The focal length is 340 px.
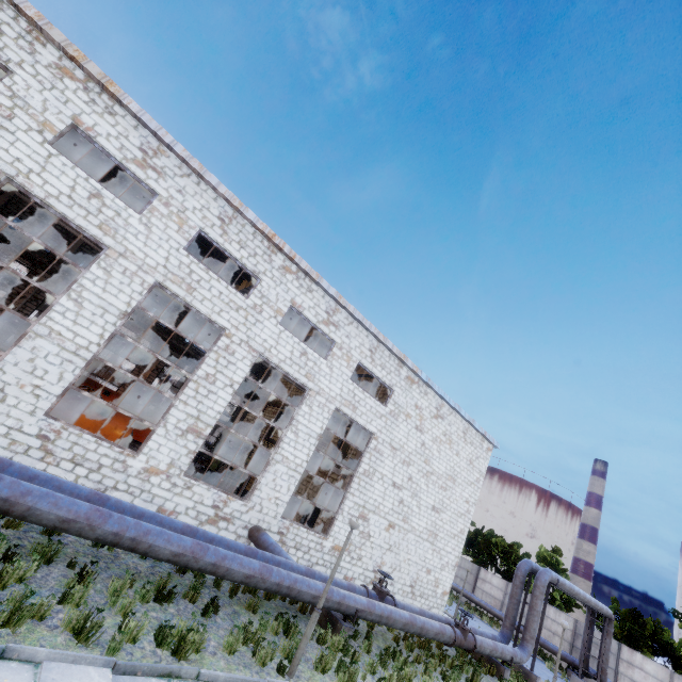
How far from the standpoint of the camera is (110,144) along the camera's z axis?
11.0 metres

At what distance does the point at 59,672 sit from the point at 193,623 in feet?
8.23

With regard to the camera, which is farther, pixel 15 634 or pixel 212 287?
pixel 212 287

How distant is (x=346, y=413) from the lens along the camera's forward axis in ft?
53.3

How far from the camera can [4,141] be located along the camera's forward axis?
9.54 meters

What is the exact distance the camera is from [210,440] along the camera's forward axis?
48781 mm

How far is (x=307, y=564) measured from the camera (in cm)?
1470

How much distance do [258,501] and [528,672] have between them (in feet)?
55.0

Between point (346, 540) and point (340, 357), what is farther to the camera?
point (340, 357)

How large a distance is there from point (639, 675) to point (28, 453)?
39712 millimetres

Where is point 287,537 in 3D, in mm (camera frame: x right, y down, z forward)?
(-2239, 8180, 14188)

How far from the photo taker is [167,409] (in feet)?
38.9

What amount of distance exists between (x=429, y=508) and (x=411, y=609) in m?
6.36

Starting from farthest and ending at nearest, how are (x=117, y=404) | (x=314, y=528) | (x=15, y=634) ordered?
(x=117, y=404) → (x=314, y=528) → (x=15, y=634)

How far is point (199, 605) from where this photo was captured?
328 inches

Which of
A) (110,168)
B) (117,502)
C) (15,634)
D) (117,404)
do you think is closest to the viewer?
(15,634)

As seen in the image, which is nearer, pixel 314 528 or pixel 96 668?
pixel 96 668

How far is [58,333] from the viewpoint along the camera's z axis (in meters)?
10.1

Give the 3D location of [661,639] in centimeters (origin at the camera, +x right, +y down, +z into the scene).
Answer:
(2522, 2354, 2686)

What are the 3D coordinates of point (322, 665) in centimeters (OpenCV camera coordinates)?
(-45, 789, 830)

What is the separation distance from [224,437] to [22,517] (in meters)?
25.5

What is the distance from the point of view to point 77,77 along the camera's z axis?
1056 cm

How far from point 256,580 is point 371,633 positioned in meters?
5.89
